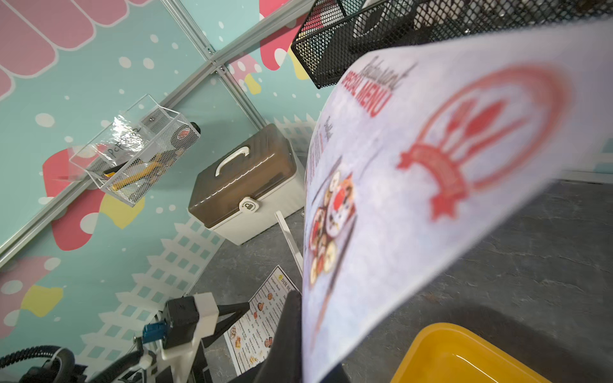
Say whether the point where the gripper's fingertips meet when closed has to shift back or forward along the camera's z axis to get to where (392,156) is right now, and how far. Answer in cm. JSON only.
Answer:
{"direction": "back", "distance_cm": 3.6}

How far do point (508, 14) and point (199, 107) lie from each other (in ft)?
2.59

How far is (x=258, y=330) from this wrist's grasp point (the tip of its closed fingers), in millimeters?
518

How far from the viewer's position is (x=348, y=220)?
0.07 meters

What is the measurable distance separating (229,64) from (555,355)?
3.198ft

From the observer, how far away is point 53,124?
528mm

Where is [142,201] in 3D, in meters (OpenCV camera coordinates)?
(-0.501, 0.048, 0.677)

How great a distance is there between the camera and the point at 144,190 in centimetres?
56.3

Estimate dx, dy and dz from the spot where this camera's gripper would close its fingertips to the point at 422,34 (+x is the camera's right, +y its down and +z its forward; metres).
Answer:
(0.144, -0.217, 0.158)

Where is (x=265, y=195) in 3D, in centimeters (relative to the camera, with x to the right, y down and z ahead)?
(-10.4, 2.5, 61.5)

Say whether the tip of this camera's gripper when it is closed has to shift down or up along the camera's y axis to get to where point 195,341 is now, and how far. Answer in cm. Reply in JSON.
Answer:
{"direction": "down", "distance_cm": 10.5}

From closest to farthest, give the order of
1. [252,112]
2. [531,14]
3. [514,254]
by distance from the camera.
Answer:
[531,14]
[514,254]
[252,112]

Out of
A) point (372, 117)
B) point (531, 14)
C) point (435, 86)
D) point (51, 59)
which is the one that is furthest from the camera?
point (51, 59)

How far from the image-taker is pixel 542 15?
0.19m

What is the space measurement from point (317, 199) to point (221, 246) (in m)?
0.79

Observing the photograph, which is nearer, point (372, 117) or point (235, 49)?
point (372, 117)

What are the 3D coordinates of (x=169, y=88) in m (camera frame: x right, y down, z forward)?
(-0.419, -0.289, 0.682)

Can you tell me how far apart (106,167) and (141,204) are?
160mm

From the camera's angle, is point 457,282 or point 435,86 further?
point 457,282

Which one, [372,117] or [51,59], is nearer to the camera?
[372,117]

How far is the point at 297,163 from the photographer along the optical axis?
25.05 inches

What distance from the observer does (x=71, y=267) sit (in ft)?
1.91

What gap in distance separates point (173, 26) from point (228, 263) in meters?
0.72

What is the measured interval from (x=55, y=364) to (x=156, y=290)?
1.932 feet

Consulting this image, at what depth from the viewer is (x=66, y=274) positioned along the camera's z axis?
578 mm

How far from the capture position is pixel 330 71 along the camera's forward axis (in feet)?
1.11

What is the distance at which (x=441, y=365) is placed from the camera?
0.33 m
